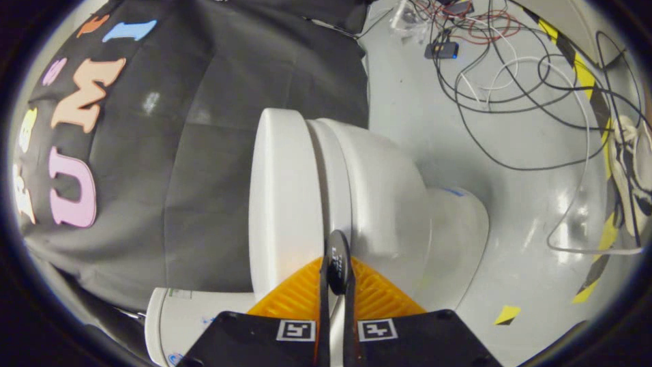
Say the depth of the spot at x=168, y=80. Measure in inches.

21.3 inches.

Checking: how far is the black cloth wall located at x=206, y=123 from my camera right now? Measure in inches.

24.2 inches.

If I drew a straight line from the black cloth wall located at x=206, y=123 to the spot at x=404, y=314, how long would it be? Measure in inches.

28.9 inches.

From where this photo was taken, how far away is the spot at x=273, y=18? Measure in inches.

28.0 inches.

Taking depth into account, what's the distance between the spot at x=273, y=18 and the spot at x=419, y=160? Measure in inches.

36.6 inches.

Depth estimate for the spot at x=423, y=129, please. Measure in inches.

20.8 inches.

From this vantage point, how far off is the spot at x=404, y=314? Measure in inches.

3.0 inches.

